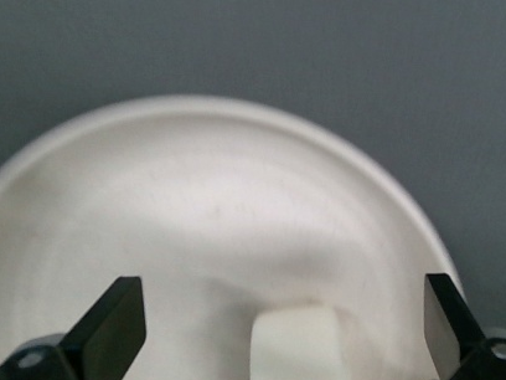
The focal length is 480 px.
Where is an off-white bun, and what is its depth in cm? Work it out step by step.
Location: (300, 361)
Opposite edges: (249, 360), (344, 360)
Size in pixels = 344 − 249 = 95 px
Real size ≈ 3.5 cm
Distance from the camera = focal length × real size ÷ size in pixels = 480 × 3.5 ÷ 95 = 17.7 cm
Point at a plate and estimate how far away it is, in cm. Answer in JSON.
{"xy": [163, 194], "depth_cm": 19.0}
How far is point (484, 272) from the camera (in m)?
0.196
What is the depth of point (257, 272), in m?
0.194
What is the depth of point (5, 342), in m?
0.191
